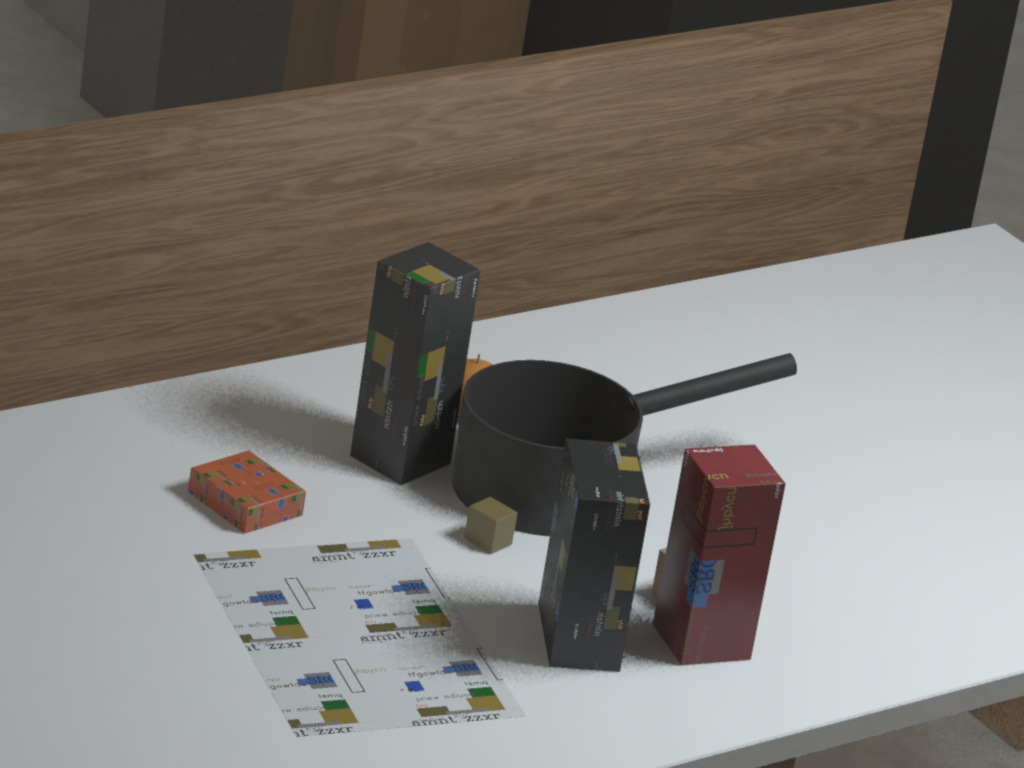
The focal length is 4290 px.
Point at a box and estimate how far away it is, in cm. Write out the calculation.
Location: (246, 491)
Opposite edges: (208, 463), (286, 520)
Size in the image = √((286 − 208)² + (520 − 463)²) = 97 px
Physical size ≈ 9.2 cm
Depth = focal length × physical size / size in the image = 4290 × 9.2 / 97 = 406.9 cm
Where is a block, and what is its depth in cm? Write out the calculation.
Location: (490, 525)
Opposite edges: (486, 550), (494, 499)
Size in the image = √((494 − 486)² + (550 − 499)²) = 52 px
Physical size ≈ 4.8 cm
Depth = focal length × physical size / size in the image = 4290 × 4.8 / 52 = 396.0 cm
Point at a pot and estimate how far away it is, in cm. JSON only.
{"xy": [553, 409], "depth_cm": 409.6}
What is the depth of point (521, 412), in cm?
409.5
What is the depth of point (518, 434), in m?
4.11
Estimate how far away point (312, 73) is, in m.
5.72
